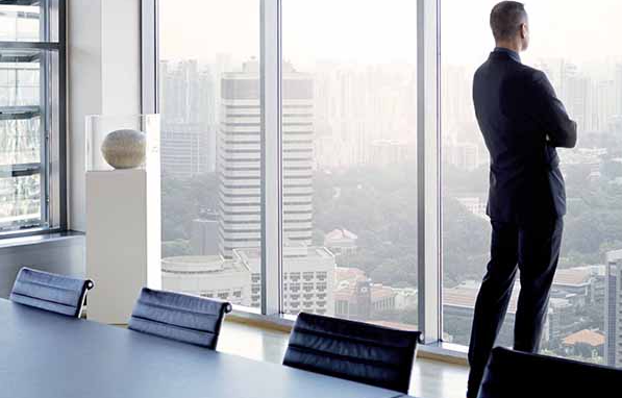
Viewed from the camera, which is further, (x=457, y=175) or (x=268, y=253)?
(x=268, y=253)

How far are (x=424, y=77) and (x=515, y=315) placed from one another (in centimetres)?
150

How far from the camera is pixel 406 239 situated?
633cm

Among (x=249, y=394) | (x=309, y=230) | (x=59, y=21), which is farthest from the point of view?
(x=59, y=21)

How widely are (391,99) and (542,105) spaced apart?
1.78m

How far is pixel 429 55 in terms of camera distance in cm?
604

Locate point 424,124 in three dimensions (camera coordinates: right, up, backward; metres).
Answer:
(0.65, 0.43, -6.06)

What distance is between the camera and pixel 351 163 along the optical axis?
6649mm

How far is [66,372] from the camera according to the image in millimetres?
3041

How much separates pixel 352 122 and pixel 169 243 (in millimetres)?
2013

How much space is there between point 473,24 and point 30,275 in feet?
9.26

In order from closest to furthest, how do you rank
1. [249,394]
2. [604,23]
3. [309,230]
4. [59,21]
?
[249,394], [604,23], [309,230], [59,21]

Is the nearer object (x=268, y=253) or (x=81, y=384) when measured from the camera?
(x=81, y=384)

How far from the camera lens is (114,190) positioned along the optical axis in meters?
6.99

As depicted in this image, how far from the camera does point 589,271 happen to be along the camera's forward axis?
5.33 meters

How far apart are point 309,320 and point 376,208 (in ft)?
10.9

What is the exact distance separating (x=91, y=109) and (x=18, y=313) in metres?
4.31

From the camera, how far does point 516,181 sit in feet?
15.7

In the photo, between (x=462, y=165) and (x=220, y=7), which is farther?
(x=220, y=7)

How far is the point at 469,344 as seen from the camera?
5.51m

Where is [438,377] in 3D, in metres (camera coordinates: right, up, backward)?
(0.67, -0.94, -5.61)

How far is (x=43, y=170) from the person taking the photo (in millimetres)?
8319

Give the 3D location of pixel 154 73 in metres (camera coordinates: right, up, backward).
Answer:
(-1.17, 0.95, -8.15)
